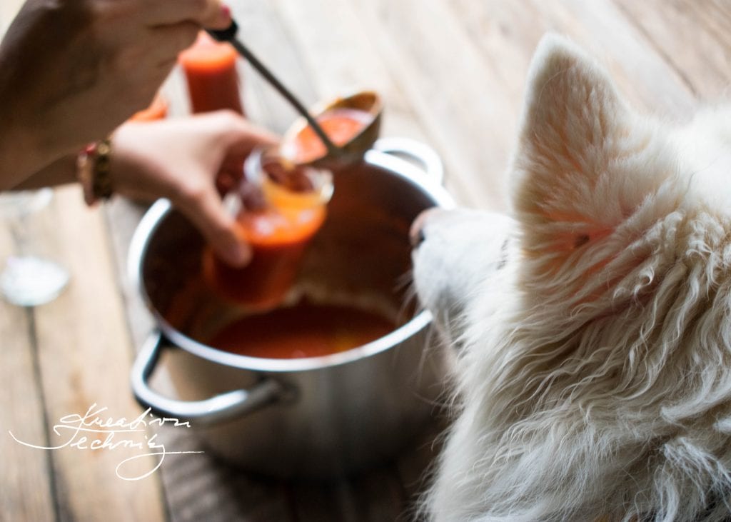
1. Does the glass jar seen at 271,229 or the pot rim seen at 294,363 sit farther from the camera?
The glass jar
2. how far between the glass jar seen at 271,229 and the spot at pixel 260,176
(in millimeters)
Roughly 46 millimeters
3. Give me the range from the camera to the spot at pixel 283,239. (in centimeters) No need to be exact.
Roughly 84 centimeters
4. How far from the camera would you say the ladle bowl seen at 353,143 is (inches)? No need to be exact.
Roughly 33 inches
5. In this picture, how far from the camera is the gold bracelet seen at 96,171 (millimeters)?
Roughly 797 millimeters
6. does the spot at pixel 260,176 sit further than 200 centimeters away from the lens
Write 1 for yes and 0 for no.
0
